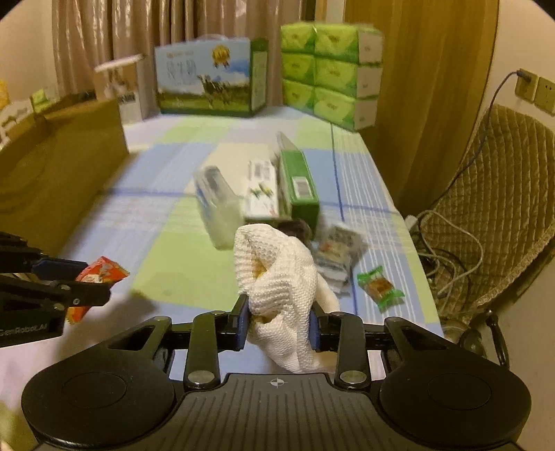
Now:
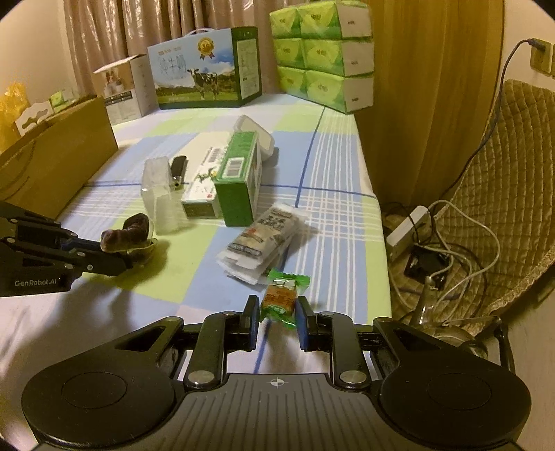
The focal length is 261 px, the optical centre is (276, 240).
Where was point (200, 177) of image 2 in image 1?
[253, 192]
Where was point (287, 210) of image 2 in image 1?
[346, 227]
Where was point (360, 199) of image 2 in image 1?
[390, 216]
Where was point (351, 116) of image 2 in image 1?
[358, 135]
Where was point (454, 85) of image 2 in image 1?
[443, 106]
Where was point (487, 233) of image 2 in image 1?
[470, 240]
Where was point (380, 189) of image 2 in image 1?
hidden
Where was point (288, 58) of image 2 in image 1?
[296, 73]
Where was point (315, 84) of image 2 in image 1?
[324, 101]
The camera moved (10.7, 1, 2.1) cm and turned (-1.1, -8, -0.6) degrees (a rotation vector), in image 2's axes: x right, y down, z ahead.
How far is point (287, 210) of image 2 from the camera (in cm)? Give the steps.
Match in image 1: (346, 227)
Lens distortion: small
With the camera's turn undone = (346, 227) rotated by (1.1, 8, 0.6) degrees = (387, 222)
Disparity in x = 387 - 287 = 100 px
Pixels from centre = 387 - 276 = 111 px
Depth = (focal length * move right - pixels from centre * move ahead) / disparity = (261 * 10.7 - 111 * 2.1) / 100 = (2792.7 - 233.1) / 100 = 2559.6 / 100 = 25.6 cm
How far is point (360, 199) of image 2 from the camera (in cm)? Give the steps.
Match in image 1: (390, 216)
Lens distortion: too large to triangulate
Depth ~ 29.0 cm
